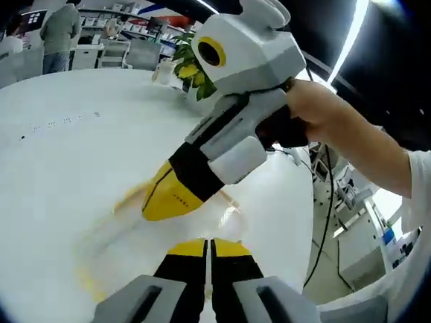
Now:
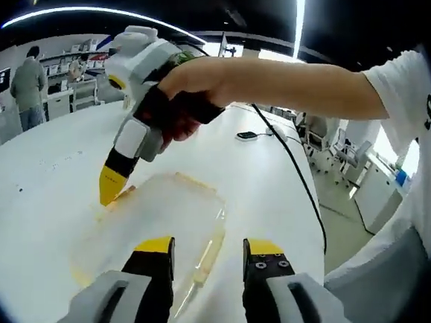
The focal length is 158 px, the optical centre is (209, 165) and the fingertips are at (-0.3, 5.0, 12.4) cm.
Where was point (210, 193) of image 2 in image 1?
[231, 206]
